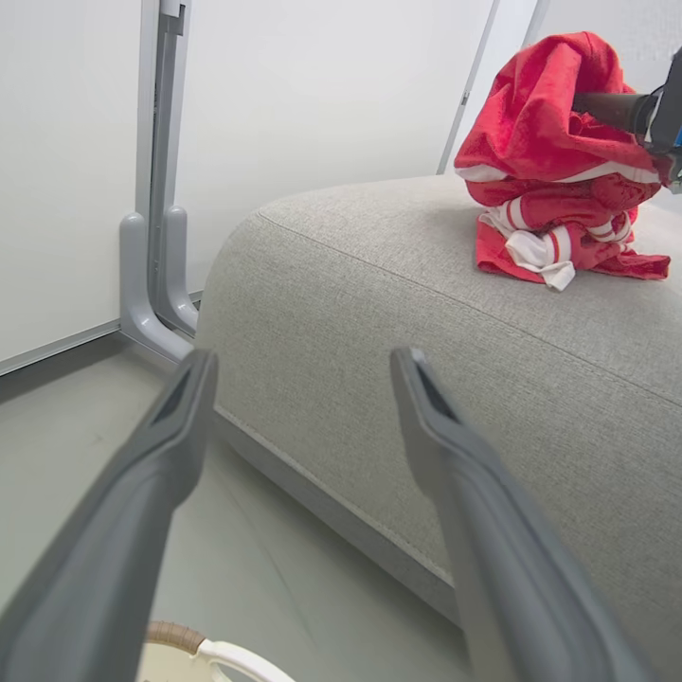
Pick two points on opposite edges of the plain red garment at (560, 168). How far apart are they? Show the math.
True size ≈ 18.1 cm
Edge pixels: (547, 38), (571, 276)
Size in pixels = √((571 - 547)² + (276 - 38)²) = 239 px
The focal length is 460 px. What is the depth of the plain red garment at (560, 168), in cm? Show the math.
Distance = focal length · true size / size in pixels = 460 · 18.1 / 239 = 34.8 cm
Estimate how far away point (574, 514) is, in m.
0.306
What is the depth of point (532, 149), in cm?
33.4
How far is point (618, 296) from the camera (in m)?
0.355
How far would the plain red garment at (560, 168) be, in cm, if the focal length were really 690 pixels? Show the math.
Distance = focal length · true size / size in pixels = 690 · 18.1 / 239 = 52.3 cm
